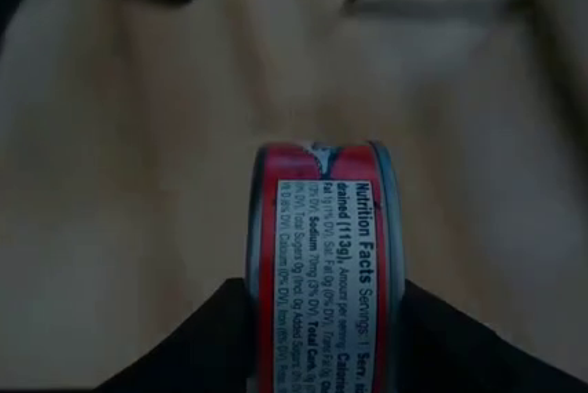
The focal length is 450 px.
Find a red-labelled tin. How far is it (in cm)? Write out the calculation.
Position in the image: (321, 287)
Edges: (250, 291), (404, 289)
Apparent span = sqrt((404 - 250)**2 + (291 - 289)**2) = 154 px
True span ~ 3.1 cm
Distance = focal length * true span / apparent span = 450 * 3.1 / 154 = 9.1 cm
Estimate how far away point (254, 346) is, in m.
0.091
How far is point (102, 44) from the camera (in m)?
0.283
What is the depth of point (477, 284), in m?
0.325
